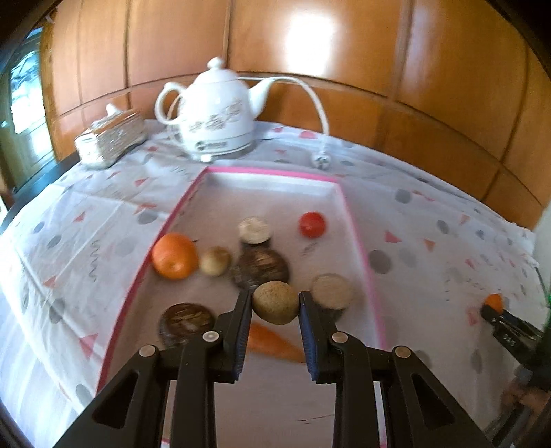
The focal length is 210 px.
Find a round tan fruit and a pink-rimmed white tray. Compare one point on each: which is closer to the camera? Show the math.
Round tan fruit: pixel (276, 302), depth ≈ 10.6 cm
Pink-rimmed white tray: pixel (356, 243), depth ≈ 19.4 cm
Depths: 10.6 < 19.4
Closer: round tan fruit
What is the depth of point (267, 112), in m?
0.435
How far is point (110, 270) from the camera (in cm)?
17.6
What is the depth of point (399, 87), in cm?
30.5
